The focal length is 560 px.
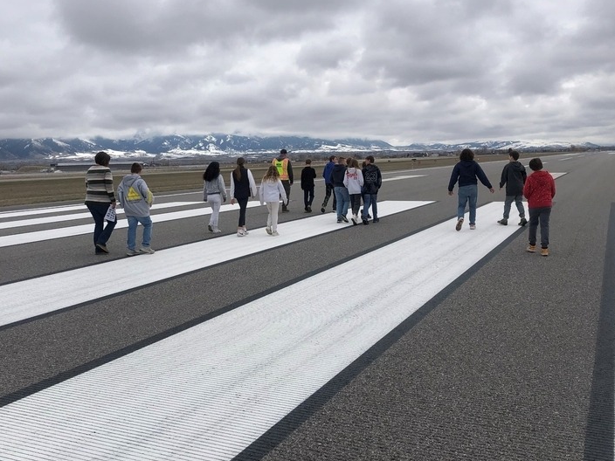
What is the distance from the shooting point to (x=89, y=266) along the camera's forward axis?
849cm

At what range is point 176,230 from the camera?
1261 centimetres

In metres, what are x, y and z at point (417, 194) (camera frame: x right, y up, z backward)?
(4.29, 1.43, -22.36)

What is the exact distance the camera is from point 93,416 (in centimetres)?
364

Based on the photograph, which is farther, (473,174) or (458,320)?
(473,174)

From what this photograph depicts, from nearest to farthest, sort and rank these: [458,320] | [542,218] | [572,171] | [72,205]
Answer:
[458,320] → [542,218] → [72,205] → [572,171]

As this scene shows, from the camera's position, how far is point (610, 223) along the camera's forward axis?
12.9 m

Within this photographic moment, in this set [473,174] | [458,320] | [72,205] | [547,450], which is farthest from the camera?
[72,205]

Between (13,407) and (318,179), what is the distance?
32002 millimetres

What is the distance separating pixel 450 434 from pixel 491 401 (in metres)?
0.60

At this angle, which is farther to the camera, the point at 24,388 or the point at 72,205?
the point at 72,205

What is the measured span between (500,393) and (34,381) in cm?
346

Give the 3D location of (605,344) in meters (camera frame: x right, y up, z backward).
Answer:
(2.61, -1.00, -5.10)

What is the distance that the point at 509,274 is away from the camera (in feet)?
25.8

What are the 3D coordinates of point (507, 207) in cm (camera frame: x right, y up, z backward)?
(449, 52, -1292)

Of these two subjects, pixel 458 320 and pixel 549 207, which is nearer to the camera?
pixel 458 320

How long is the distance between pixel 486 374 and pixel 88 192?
7547 millimetres

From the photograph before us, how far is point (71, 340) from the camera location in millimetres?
5049

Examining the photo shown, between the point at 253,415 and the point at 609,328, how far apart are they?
3739 millimetres

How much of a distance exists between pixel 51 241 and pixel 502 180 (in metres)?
9.59

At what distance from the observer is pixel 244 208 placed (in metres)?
12.0

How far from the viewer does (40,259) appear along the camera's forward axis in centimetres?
903

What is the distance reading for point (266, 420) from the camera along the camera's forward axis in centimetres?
362
